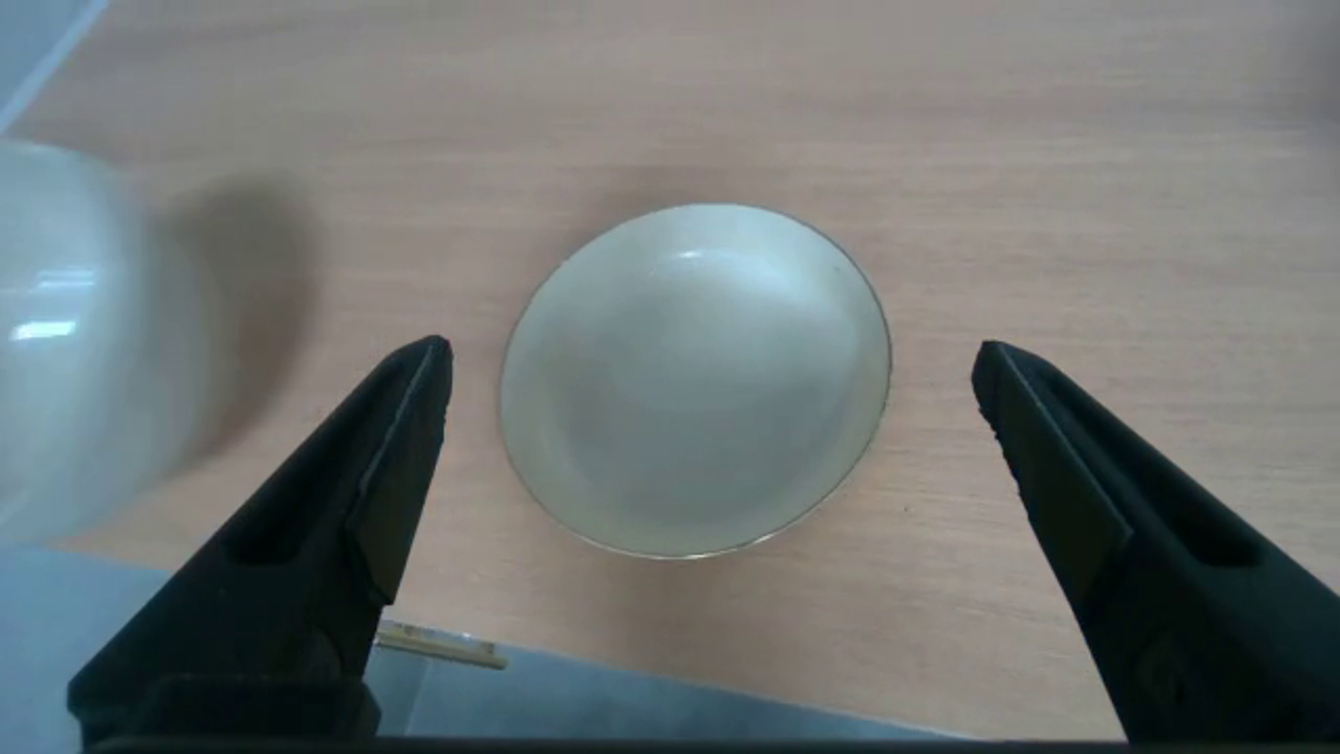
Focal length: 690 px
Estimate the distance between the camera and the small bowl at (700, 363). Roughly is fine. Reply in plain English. Depth: 28 centimetres.
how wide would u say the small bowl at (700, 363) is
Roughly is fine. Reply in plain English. My estimate is 15 centimetres.
